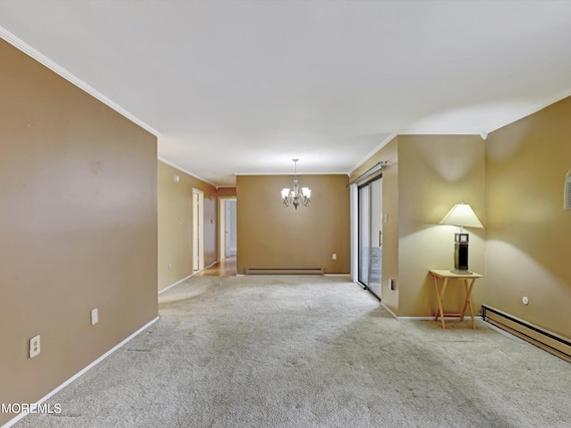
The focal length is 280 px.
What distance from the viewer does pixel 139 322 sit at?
3.18 metres

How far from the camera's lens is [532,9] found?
4.97 ft

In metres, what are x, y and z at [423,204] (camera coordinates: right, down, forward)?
(1.76, -0.12, 3.62)

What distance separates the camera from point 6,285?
1671mm

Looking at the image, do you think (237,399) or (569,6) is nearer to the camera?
(569,6)

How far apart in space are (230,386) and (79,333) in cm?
129

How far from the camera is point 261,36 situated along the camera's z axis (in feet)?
5.59

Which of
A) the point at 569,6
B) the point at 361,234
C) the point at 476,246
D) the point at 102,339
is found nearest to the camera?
the point at 569,6

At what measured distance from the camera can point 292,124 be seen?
10.8 feet

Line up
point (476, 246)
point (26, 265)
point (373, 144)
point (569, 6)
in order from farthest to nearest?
point (373, 144) > point (476, 246) > point (26, 265) > point (569, 6)

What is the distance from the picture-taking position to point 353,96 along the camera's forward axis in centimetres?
256

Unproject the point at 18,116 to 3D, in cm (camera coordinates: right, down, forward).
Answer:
(-167, -61, 175)

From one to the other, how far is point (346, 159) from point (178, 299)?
150 inches

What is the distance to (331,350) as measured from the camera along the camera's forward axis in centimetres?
276

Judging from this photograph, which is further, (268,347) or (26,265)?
(268,347)

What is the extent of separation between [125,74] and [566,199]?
12.5ft

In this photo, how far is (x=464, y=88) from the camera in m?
2.45

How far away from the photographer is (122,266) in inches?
113

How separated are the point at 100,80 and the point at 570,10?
3.07 metres

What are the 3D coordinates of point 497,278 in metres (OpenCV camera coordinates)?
(2.51, 0.76, 3.39)

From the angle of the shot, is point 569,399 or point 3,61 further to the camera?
point 569,399

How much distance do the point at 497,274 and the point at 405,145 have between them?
1.88 m

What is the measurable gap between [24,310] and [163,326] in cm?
174
